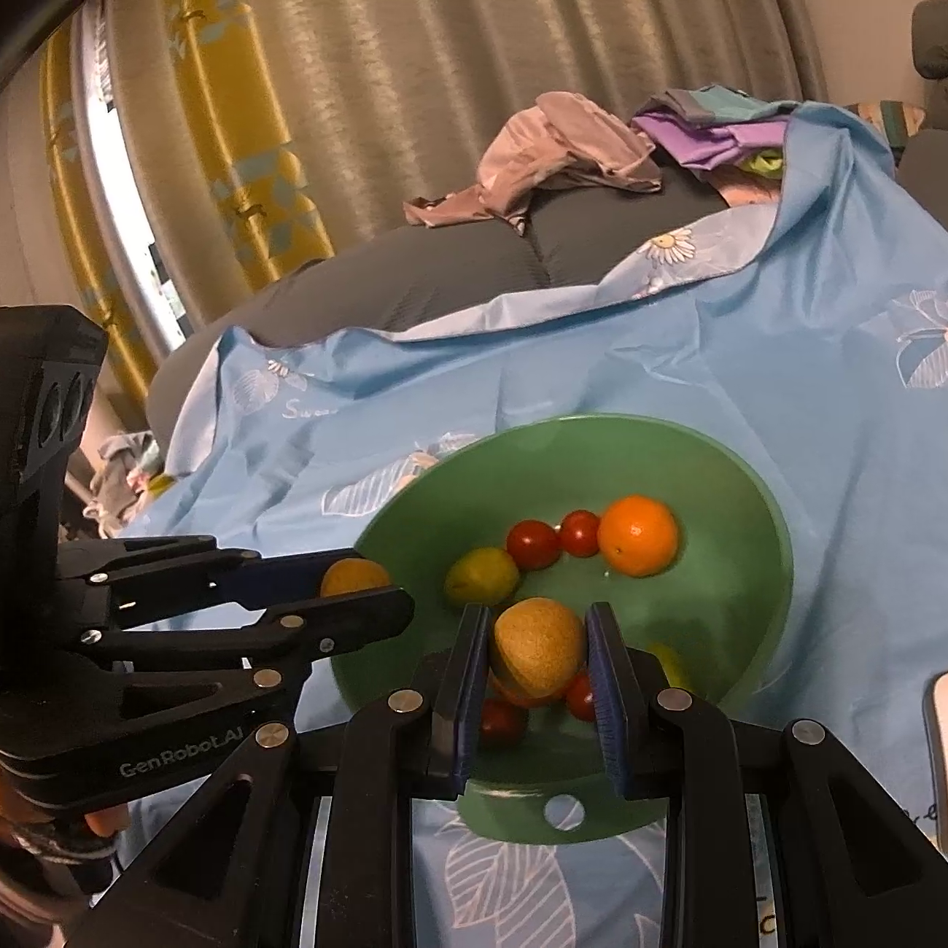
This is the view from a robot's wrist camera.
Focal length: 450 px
**Is the fruit at [639, 528] wider than 2.7cm in width? True or false?**
True

**Which side of the image would the tomato at [534, 545] move toward on its way to the green bowl at [716, 607], the left or the right?**
Right

**To reach the fruit at [639, 528], which is stationary, would the blue cloth at [882, 376] move closer to the camera or farther from the camera?**
Closer

**For the blue cloth at [882, 376], the stationary target, which direction must the green bowl at [716, 607] be moved horizontally in the image?**
Right

**To place the blue cloth at [882, 376] at the tomato at [534, 545], would a person move it down or up in the picture?**
Down

**Is the tomato at [534, 545] too wide to fit in the gripper, which opens to 4.3cm? True or false?**
False

**Toward which side of the frame must the blue cloth at [882, 376] be moved to get to the fruit at [639, 528]? Say left or right.**
Left

